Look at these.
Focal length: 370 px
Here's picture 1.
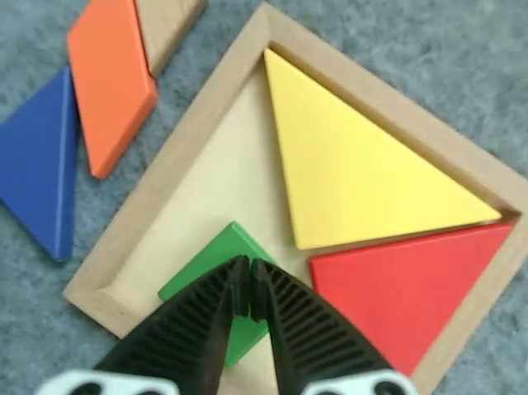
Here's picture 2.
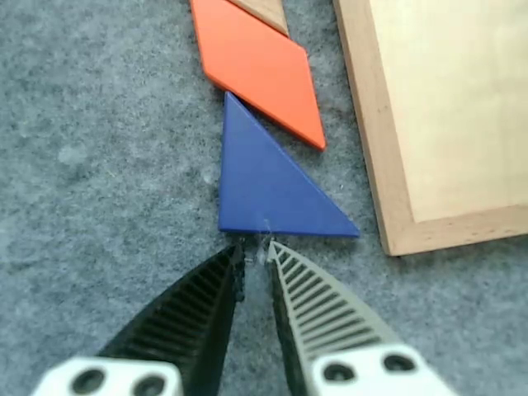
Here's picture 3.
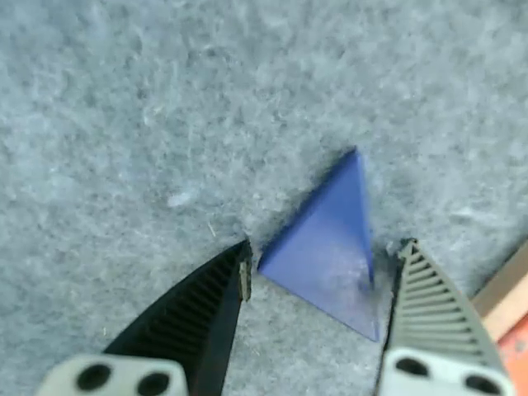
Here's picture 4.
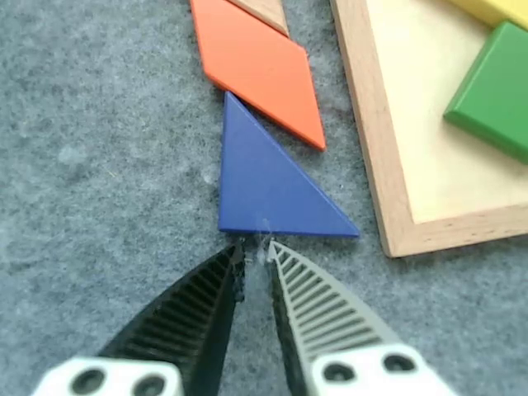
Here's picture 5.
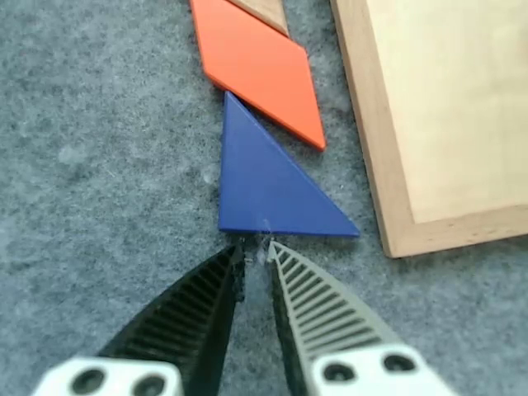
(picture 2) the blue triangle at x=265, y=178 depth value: 0.123m.
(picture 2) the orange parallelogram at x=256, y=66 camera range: 0.126m.
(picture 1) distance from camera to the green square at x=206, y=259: 0.122m.
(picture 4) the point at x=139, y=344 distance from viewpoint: 0.083m.
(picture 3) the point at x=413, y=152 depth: 0.102m.
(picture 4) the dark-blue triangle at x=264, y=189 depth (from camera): 0.123m.
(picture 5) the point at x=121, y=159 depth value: 0.136m.
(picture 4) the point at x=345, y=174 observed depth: 0.131m.
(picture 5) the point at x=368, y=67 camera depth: 0.124m.
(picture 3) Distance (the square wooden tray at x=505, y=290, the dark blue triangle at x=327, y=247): 0.057m.
